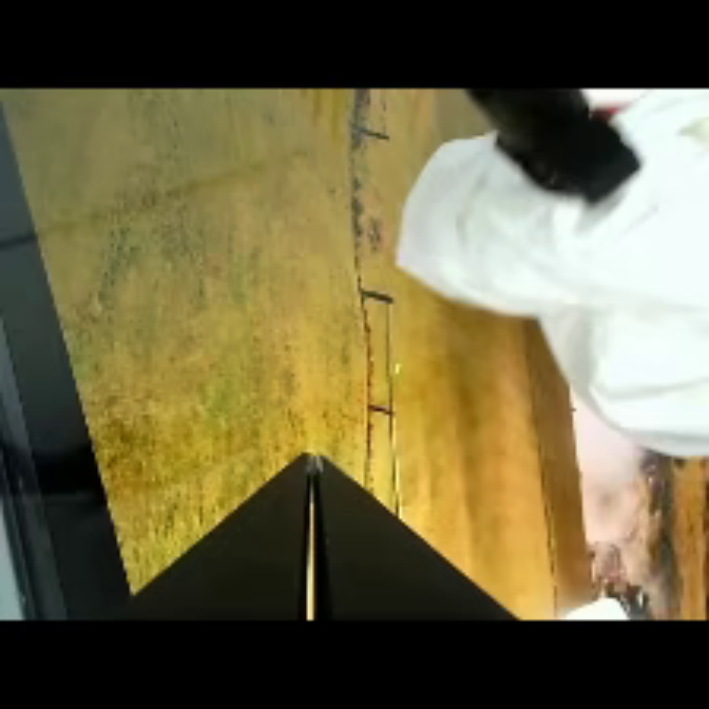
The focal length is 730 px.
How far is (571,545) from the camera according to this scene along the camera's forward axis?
1.627ft

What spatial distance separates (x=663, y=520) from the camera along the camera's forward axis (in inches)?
19.66

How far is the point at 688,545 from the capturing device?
49.1cm

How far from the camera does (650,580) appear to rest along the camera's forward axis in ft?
1.584

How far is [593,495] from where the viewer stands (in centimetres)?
50.9
